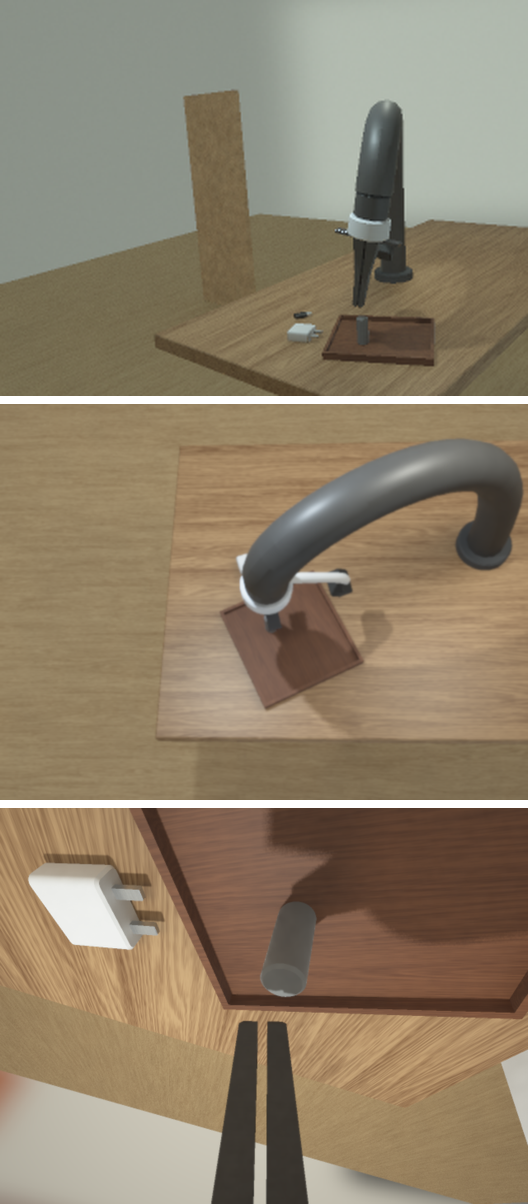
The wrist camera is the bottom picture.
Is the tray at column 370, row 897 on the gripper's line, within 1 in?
No.
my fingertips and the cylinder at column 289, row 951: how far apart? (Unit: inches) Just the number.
1.3
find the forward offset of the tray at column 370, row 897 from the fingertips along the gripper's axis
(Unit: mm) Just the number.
61
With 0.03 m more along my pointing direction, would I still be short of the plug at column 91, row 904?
Yes.
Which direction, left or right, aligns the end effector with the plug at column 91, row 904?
left
